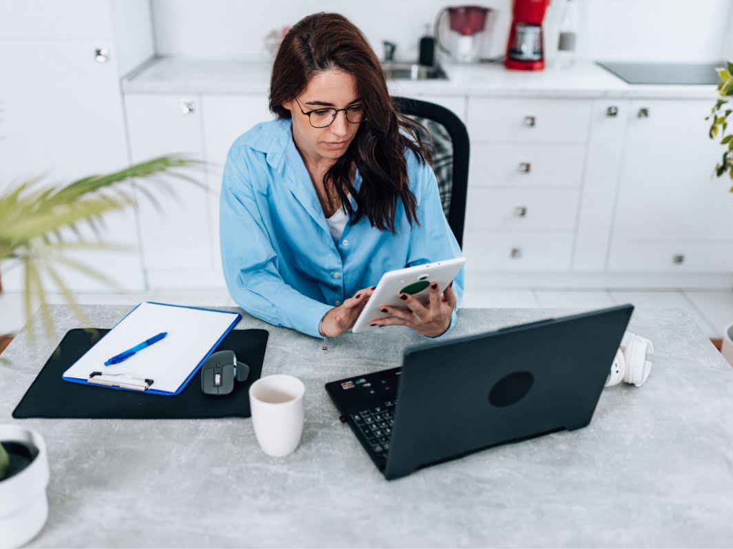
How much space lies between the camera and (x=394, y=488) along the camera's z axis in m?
1.03

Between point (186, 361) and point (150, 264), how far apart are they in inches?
78.9

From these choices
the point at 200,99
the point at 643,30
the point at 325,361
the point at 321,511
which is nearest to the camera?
the point at 321,511

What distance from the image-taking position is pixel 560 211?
3142 millimetres

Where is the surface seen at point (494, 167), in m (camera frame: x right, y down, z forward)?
(0.53, -0.44, 3.04)

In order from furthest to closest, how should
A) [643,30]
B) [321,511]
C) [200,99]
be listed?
1. [643,30]
2. [200,99]
3. [321,511]

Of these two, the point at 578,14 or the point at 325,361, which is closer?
the point at 325,361

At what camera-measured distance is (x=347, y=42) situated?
4.76ft

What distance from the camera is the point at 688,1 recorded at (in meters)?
3.36

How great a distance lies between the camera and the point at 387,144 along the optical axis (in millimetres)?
1611

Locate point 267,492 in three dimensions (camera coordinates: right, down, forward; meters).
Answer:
(-0.14, 0.30, 1.02)

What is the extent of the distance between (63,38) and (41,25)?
87 mm

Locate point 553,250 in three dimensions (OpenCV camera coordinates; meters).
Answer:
(0.81, -0.11, 3.22)

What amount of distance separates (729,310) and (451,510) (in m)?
2.62

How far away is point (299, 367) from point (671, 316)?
79 centimetres

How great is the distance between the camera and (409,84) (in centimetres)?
291

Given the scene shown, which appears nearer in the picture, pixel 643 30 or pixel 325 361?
pixel 325 361

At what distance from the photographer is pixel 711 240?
10.5ft

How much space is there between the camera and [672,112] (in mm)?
2962

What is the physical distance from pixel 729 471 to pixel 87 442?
951 mm

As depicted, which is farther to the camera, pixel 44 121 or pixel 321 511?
pixel 44 121

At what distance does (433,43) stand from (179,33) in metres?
1.15

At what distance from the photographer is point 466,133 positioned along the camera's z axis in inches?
69.4
